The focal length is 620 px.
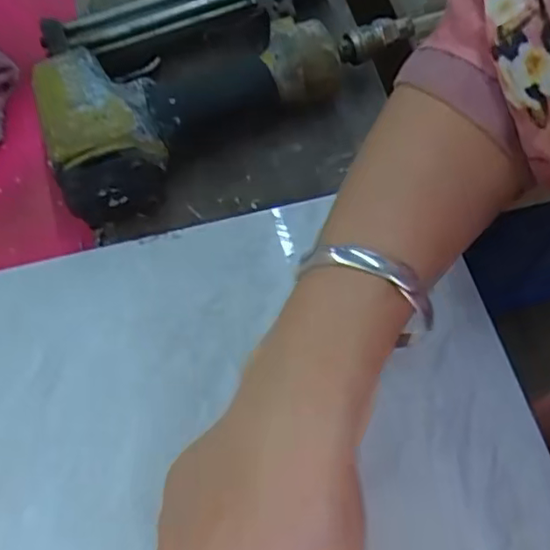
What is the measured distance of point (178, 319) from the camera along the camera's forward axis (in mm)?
360

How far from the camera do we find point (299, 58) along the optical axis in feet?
1.281

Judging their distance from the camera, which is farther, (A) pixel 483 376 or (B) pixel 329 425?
(A) pixel 483 376

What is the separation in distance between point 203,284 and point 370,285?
0.504ft

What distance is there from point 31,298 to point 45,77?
0.445 ft

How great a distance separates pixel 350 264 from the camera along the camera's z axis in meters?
0.239

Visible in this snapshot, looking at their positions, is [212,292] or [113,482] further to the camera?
[212,292]

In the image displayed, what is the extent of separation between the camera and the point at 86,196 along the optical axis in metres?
0.360

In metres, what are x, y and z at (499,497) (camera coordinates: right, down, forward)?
(0.112, 0.111, 0.309)

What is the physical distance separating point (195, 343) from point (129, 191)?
10.0cm

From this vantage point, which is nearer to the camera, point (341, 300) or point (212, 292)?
point (341, 300)

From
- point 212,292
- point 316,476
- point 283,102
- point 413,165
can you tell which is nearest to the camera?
point 316,476

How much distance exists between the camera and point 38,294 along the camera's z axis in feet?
1.193

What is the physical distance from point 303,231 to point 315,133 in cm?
8.0

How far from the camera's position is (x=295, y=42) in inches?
15.51

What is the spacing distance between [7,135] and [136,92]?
4.14 inches

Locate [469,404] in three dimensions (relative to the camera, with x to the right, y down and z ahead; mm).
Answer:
(103, 68, 324)

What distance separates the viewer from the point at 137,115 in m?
0.368

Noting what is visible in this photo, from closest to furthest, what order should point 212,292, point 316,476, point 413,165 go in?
point 316,476 → point 413,165 → point 212,292

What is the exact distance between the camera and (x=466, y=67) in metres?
0.257

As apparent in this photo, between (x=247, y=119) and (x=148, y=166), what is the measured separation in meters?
0.080

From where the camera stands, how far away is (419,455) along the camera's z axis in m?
0.312

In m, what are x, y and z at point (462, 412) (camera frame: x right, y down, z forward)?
(0.098, 0.072, 0.323)
